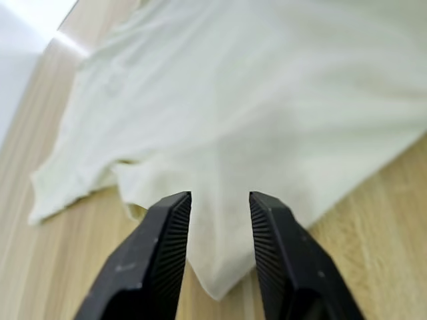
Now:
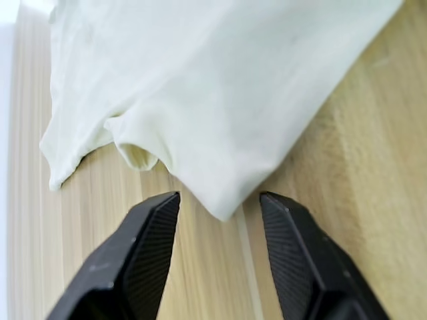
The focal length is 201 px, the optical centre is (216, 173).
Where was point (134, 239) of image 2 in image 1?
on the gripper
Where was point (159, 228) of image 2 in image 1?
on the gripper
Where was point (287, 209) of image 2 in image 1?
on the gripper
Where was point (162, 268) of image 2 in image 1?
on the gripper
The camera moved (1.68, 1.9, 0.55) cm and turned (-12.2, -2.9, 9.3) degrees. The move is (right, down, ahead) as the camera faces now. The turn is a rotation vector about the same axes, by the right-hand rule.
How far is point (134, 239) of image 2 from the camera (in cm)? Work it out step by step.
Match in image 1: it moves with the camera, so can't triangulate
Estimated depth ≈ 5.9 cm
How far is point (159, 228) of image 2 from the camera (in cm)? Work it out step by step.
Match in image 1: it moves with the camera, so can't triangulate
Estimated depth ≈ 7.3 cm
